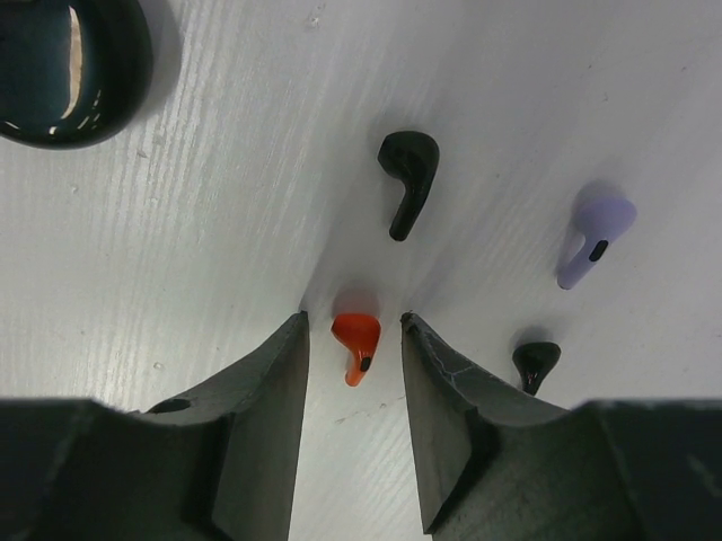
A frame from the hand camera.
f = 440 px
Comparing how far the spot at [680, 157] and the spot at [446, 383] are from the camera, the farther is the spot at [680, 157].
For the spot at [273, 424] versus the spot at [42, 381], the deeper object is the spot at [42, 381].
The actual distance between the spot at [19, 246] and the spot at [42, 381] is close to 0.055 metres.
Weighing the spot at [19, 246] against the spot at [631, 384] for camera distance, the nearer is the spot at [19, 246].
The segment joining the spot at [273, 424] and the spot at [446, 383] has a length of 0.035 metres.
